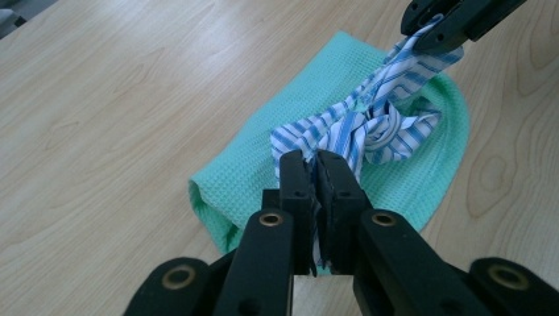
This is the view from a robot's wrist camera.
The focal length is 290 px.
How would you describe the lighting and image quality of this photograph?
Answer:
Soft, fairly even lighting with slightly grainy, moderate sharpness.
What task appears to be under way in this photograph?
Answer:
Two black grippers appear to be manipulating a blue-and-white striped fabric item over a mint-green cloth, possibly to untangle, tie or fold it.
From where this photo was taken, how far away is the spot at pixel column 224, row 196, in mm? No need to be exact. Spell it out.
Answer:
one hundred fifty-one millimetres
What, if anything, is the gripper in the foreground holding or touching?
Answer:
The foreground gripper appears to be grasping part of a blue-and-white striped piece of fabric.
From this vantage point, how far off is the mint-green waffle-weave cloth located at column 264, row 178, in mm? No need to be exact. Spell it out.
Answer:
one hundred sixty-five millimetres
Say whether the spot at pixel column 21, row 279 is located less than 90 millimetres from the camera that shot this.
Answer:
nope
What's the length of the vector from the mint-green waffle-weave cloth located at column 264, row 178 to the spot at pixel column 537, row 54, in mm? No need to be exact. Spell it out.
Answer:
two hundred thirteen millimetres
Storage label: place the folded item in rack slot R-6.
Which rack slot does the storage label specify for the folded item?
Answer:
The label specifies rack slot R-6.
